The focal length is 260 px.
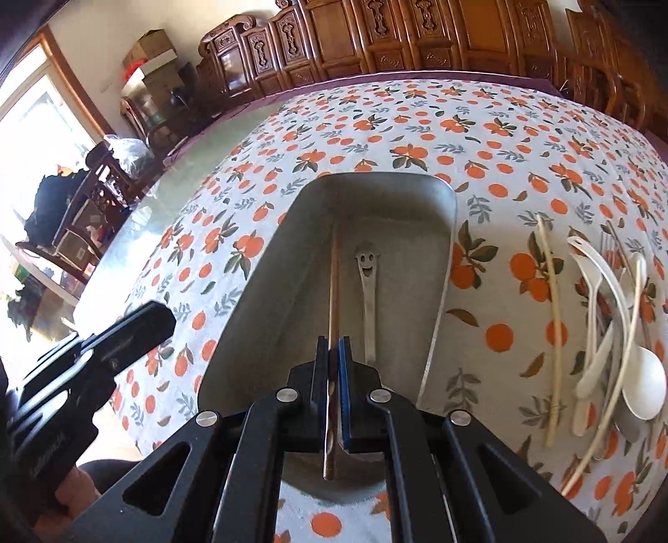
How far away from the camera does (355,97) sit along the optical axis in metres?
0.44

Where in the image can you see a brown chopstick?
(332,284)

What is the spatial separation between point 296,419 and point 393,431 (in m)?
0.03

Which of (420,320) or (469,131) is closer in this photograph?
(420,320)

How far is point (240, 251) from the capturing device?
0.27 meters

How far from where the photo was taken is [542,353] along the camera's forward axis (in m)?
0.13

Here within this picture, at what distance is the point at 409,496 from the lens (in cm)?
3.8

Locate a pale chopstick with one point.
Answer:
[556,326]

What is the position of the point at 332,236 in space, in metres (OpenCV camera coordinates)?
(0.000, -0.042, 0.232)

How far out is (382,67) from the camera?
0.87m

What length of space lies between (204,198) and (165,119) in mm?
1523

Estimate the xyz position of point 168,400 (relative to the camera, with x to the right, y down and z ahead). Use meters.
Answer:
(-0.165, 0.119, 0.199)

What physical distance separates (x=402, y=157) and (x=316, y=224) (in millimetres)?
148

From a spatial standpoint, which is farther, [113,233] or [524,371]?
[113,233]

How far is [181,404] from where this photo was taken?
0.19m

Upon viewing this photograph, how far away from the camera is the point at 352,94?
45.8 cm

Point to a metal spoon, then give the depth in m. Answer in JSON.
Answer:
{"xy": [367, 288], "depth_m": 0.194}

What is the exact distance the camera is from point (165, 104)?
1.14 m

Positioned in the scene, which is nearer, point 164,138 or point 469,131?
point 469,131

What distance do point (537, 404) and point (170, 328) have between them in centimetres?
21.8
